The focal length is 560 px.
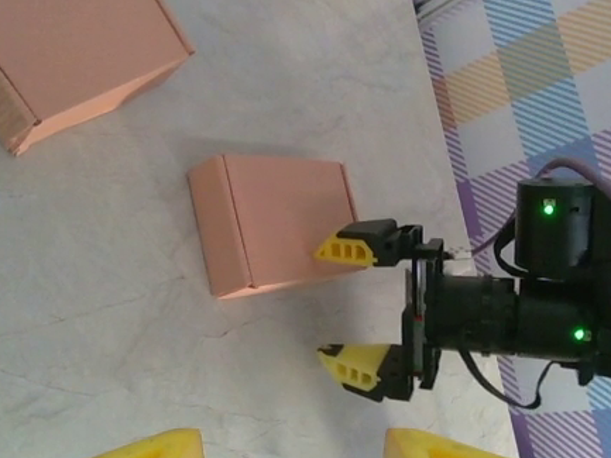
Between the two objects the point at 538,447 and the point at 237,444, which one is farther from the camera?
the point at 538,447

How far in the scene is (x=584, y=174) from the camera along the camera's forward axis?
1.209 ft

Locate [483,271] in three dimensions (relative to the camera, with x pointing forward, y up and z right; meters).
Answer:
(0.821, -0.063, 0.262)

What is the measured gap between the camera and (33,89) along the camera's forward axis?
0.315 m

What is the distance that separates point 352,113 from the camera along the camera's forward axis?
2.092 feet

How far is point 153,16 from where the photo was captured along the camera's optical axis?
0.399 m

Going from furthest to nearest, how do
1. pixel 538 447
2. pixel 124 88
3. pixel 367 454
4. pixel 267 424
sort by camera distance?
pixel 538 447, pixel 367 454, pixel 267 424, pixel 124 88

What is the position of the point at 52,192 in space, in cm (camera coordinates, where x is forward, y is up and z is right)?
(35.0, 2.3, -16.2)

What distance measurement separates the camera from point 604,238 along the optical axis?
1.146 ft

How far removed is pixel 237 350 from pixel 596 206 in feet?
0.876

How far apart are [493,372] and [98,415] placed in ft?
1.829

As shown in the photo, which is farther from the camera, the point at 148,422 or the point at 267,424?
the point at 267,424

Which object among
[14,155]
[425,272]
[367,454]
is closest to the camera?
[14,155]

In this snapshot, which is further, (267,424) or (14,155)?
(267,424)

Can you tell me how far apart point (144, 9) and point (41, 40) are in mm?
91

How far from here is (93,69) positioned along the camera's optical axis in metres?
0.349

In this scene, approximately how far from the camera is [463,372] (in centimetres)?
66.2

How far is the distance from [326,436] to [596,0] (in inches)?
26.63

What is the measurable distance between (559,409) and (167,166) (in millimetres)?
628

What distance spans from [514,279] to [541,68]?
0.510 metres

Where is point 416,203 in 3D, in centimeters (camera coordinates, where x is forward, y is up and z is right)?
(69.0, 3.1, 13.7)

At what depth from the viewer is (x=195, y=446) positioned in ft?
0.275

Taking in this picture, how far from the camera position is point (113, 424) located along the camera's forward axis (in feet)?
1.099
